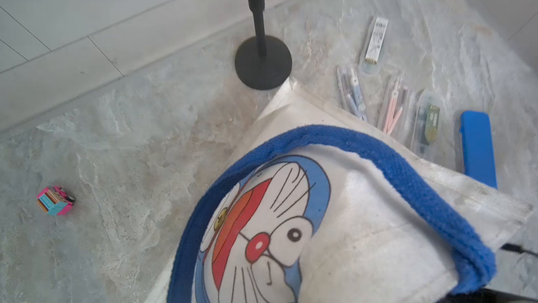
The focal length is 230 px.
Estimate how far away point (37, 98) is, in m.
0.400
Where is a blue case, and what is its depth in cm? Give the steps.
Pixel: (475, 120)
Opposite edges: (463, 151), (493, 148)
Apparent size = √((493 - 463)² + (151 - 148)²) = 30 px
True size ≈ 5.4 cm
Depth = focal length · true size / apparent size = 230 · 5.4 / 30 = 41.4 cm
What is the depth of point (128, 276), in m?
0.345
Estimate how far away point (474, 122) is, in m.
0.413
